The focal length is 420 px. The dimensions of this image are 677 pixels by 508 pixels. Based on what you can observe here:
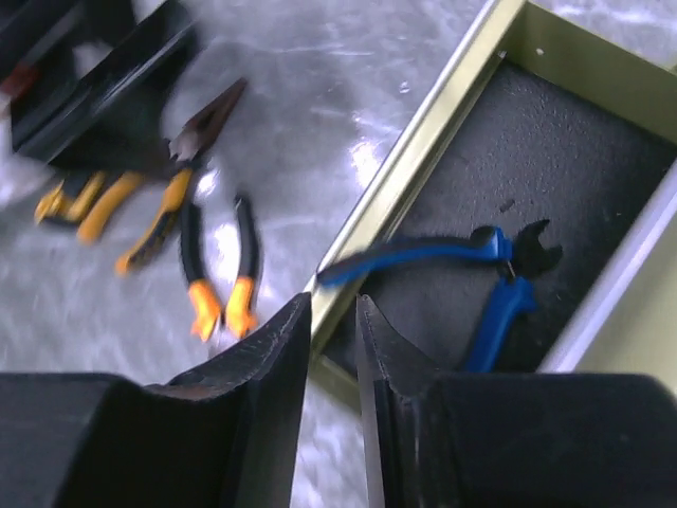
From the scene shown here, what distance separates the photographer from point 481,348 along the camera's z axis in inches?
9.09

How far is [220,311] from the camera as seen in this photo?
0.285 metres

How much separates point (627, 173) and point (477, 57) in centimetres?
12.2

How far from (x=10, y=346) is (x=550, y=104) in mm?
421

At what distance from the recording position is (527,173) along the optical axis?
0.876 feet

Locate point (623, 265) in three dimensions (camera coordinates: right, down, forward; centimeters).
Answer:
(9.5, 0.4, 14.2)

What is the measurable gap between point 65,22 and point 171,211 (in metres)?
0.141

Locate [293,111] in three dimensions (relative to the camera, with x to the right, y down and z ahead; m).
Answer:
(-0.038, -0.099, 0.294)

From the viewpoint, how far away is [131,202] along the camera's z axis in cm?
30.4

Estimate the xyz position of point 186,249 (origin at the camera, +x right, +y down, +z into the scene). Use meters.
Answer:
(-0.111, -0.002, 0.287)

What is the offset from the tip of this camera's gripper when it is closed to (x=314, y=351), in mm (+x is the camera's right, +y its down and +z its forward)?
(-14, 42, 102)

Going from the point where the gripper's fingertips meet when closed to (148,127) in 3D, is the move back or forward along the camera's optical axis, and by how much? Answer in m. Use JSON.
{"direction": "forward", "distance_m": 0.041}

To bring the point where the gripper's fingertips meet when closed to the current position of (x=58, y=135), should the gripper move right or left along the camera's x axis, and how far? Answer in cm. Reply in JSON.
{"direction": "left", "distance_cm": 10.9}

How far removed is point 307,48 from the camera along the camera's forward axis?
295 mm

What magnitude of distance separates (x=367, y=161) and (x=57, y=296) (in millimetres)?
250

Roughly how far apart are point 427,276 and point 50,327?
0.917ft

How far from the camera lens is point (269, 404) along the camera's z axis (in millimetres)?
85

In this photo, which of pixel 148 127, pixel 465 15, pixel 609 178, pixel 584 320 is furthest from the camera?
pixel 465 15

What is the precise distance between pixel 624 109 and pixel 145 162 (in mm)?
275

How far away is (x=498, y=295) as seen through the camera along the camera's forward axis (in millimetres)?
234

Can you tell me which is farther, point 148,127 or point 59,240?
point 59,240

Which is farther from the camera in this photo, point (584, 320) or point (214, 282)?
point (214, 282)

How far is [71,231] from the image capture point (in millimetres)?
309

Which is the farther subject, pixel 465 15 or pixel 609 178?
pixel 465 15

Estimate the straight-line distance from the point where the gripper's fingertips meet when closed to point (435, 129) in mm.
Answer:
115

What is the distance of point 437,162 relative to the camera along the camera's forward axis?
10.84 inches

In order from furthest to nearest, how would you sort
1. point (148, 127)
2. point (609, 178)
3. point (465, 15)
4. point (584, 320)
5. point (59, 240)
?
point (59, 240) → point (465, 15) → point (609, 178) → point (148, 127) → point (584, 320)
